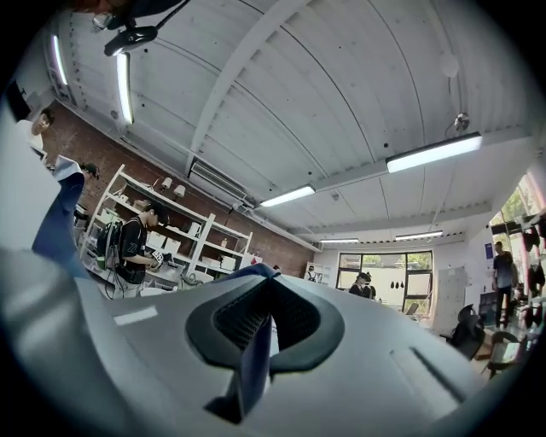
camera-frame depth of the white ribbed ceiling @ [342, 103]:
96 centimeters
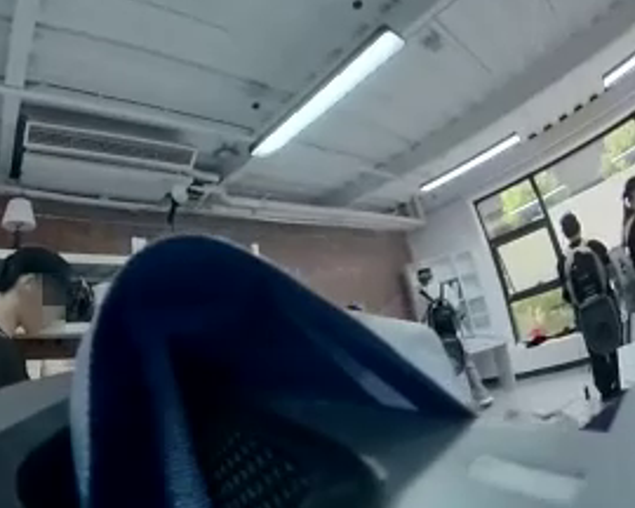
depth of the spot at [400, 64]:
259 centimeters
